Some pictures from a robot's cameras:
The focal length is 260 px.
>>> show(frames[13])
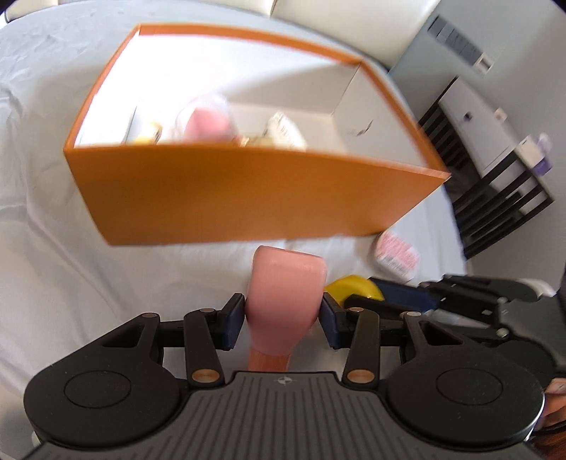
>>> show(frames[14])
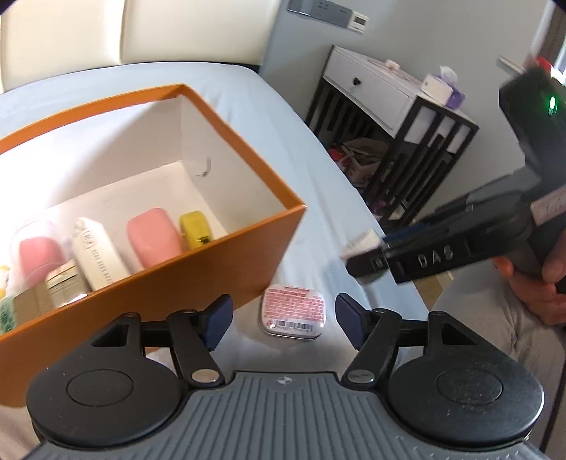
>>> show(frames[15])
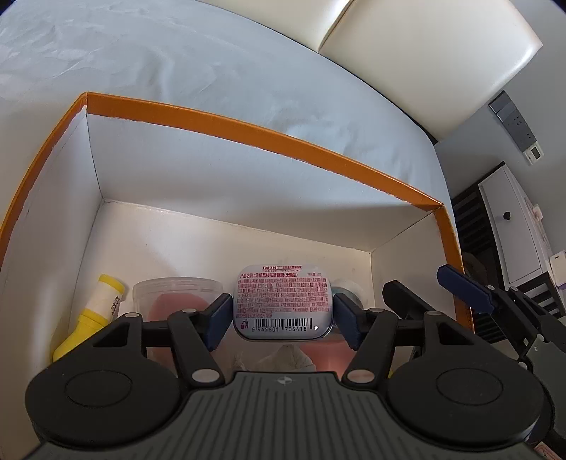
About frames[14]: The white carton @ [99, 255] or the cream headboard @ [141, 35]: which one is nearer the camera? the white carton
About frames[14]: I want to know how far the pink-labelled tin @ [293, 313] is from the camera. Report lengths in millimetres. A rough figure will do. ~226 mm
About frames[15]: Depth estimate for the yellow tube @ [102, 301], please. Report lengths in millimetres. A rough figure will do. ~149 mm
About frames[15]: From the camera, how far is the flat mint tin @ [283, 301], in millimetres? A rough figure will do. ~131 mm
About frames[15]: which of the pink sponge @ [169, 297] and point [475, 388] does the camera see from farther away the pink sponge @ [169, 297]
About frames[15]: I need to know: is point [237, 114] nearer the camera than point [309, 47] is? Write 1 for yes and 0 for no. 1
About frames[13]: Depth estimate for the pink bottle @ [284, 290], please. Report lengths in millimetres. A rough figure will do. ~131 mm
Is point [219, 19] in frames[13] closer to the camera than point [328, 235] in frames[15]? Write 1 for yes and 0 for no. 0
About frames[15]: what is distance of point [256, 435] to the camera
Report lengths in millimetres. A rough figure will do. ~41 mm
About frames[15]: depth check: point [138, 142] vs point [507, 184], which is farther point [507, 184]
